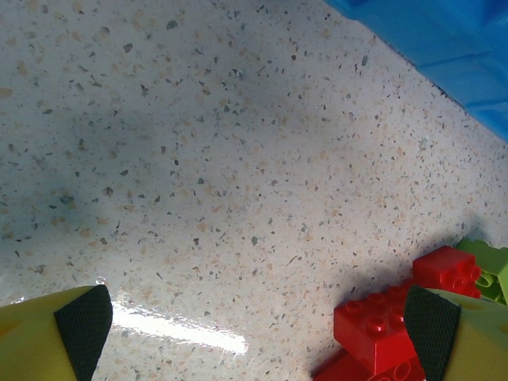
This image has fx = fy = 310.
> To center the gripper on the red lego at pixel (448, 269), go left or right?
right
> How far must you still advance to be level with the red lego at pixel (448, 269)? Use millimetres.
75 mm
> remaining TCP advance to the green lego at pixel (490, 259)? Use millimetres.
85 mm
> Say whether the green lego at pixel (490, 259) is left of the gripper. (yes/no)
no
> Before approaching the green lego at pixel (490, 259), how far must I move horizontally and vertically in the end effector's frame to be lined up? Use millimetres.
right: 144 mm, then down: 52 mm
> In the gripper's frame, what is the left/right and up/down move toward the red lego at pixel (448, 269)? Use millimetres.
right: 113 mm, then down: 51 mm
